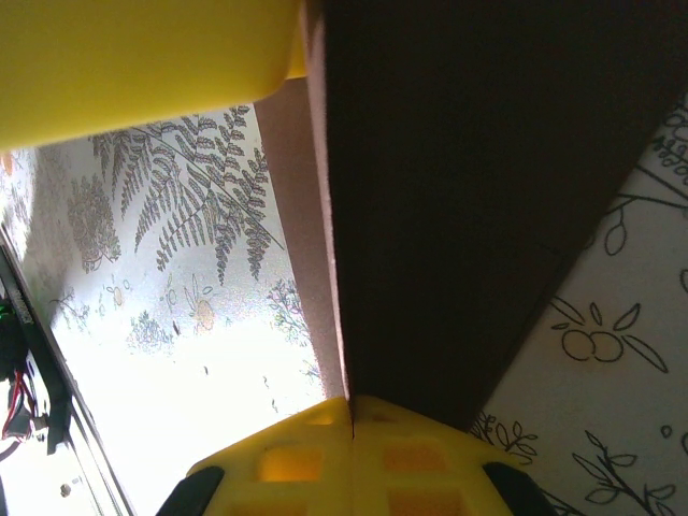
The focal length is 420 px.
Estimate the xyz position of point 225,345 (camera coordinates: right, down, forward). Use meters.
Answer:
(-0.041, 0.030, 0.142)

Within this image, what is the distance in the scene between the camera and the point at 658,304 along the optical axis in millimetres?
61

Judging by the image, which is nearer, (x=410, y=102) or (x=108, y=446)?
(x=410, y=102)

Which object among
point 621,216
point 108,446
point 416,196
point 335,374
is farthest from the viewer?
point 108,446

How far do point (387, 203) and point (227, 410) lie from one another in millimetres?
100

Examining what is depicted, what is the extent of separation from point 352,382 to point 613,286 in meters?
0.057

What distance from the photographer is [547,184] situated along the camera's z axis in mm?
69

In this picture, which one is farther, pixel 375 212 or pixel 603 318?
pixel 375 212

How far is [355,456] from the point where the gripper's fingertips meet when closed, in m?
0.028

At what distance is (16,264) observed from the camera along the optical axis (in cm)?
34.6

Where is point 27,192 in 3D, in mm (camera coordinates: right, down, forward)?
(-231, -47, 299)

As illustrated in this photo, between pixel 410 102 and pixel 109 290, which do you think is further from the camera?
pixel 109 290

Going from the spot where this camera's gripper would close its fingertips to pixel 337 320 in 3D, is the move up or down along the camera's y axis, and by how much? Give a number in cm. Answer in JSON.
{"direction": "up", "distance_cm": 2.0}

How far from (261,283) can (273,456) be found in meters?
0.062

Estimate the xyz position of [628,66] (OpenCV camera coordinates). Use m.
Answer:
(0.040, -0.027, 0.059)

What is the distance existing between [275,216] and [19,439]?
1.223 feet

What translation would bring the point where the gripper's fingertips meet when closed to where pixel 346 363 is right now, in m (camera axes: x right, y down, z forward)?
(-0.001, -0.010, 0.006)

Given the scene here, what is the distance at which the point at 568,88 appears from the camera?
2.55 inches

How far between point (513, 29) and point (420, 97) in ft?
0.063

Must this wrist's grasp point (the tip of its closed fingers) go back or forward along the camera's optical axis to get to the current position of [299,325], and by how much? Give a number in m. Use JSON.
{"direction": "forward", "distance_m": 0.022}

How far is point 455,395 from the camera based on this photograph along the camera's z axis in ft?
0.280

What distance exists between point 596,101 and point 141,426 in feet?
0.723

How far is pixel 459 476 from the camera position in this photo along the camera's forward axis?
0.198ft

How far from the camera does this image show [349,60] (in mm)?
86

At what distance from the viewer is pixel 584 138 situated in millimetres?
65

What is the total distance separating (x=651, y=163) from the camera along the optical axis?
6.0cm

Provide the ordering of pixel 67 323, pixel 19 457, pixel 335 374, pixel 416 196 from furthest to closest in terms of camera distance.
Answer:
pixel 19 457
pixel 67 323
pixel 335 374
pixel 416 196
